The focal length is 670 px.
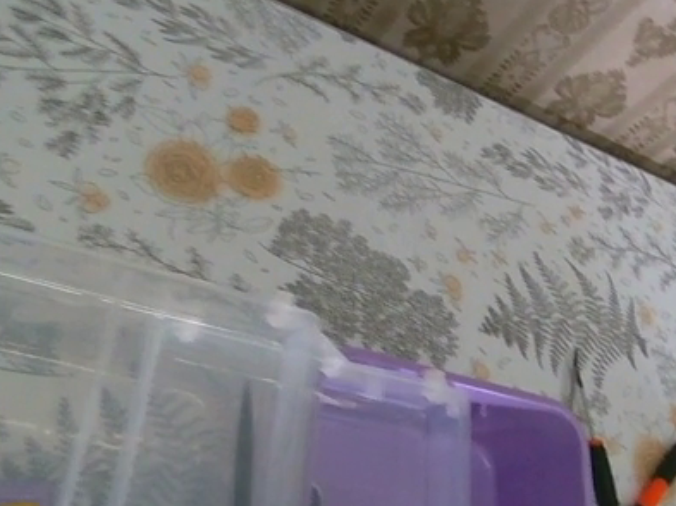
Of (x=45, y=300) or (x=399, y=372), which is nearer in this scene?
(x=399, y=372)

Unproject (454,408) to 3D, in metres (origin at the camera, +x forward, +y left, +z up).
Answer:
(0.318, -0.057, -0.075)

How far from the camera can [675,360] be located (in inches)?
19.65

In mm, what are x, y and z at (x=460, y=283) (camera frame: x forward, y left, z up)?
(434, -80, -20)

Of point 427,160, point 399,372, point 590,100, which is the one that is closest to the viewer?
point 399,372

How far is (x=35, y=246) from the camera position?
32.5cm

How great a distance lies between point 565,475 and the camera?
12.96 inches

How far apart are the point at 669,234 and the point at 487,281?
22.4 centimetres

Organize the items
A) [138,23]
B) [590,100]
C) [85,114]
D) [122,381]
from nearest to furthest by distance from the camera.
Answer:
[122,381], [85,114], [138,23], [590,100]

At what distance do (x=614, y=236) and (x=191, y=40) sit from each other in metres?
0.350

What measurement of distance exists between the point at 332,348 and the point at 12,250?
166 millimetres

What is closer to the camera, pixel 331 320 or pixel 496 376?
pixel 331 320

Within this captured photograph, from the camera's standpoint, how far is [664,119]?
565 mm

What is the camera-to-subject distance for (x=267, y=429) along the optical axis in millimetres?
335

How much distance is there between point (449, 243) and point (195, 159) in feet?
0.565

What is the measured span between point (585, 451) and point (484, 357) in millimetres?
102

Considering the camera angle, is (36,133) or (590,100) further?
(590,100)

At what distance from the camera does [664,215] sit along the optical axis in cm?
57.3

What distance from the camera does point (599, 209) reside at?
534mm

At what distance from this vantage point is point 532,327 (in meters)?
0.446

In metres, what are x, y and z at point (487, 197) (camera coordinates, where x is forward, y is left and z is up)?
(0.480, -0.108, 0.040)

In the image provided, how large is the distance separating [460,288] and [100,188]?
22.3cm

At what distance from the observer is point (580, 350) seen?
1.504 ft
